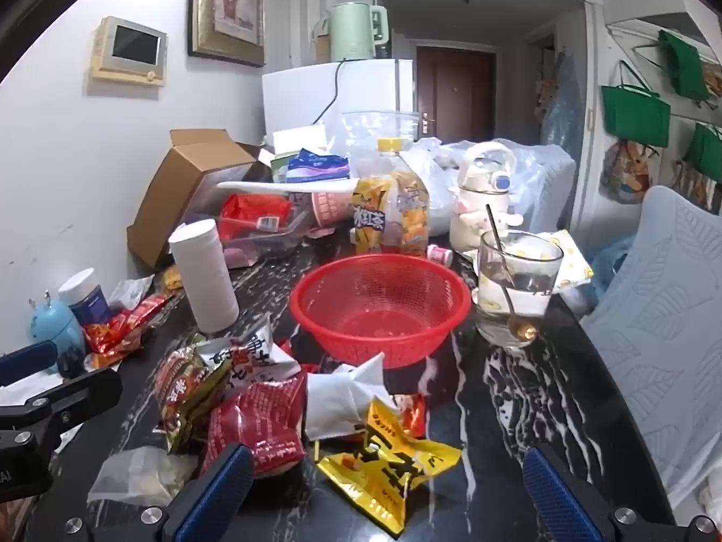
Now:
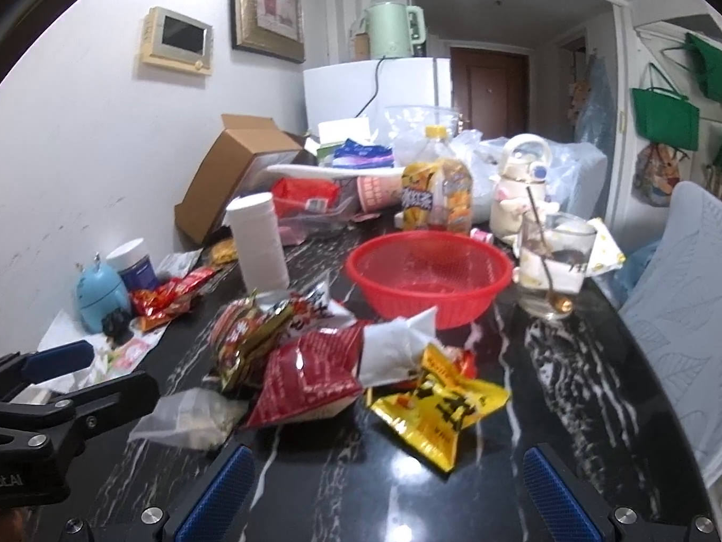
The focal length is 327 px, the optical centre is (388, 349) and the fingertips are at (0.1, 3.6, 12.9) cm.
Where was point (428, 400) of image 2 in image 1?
[373, 464]
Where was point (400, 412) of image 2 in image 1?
[347, 473]
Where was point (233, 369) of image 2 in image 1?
[175, 431]
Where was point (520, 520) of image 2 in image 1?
out of view
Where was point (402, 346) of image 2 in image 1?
[346, 400]
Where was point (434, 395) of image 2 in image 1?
[379, 459]
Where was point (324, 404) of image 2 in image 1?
[266, 470]
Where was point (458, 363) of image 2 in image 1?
[408, 413]
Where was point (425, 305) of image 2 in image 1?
[372, 351]
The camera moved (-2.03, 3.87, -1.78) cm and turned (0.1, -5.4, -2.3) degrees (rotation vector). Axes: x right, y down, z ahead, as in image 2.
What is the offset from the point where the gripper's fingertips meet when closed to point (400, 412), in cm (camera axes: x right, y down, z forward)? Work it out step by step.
Match in image 1: (347, 473)
Lens distortion: too large to triangulate
Depth ≈ 23.1 cm
Right of the camera = (x - centre x) * depth / focal length = (400 - 388) * 23.1 / 327 = 0.8 cm
Down from the camera = (y - centre y) * depth / focal length = (412 - 349) * 23.1 / 327 = 4.5 cm
From the fingertips = (right, down, depth) - fingertips = (0.8, 4.5, 23.1) - (0.1, 3.6, 12.9) = (0.7, 0.9, 10.2) cm
Would closing now pinch that exact spot? no
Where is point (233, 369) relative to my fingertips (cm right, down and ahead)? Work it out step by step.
Match in image 1: (175, 431)
Lens distortion: too large to triangulate
Depth ≈ 22.5 cm
Right of the camera ≈ -11.6 cm
Down from the camera ≈ 1.5 cm
From the fingertips = (right, down, depth) - fingertips = (-11.6, 1.5, 22.5) - (0.1, 3.6, 12.9) = (-11.7, -2.1, 9.6) cm
Would closing now pinch that exact spot? no
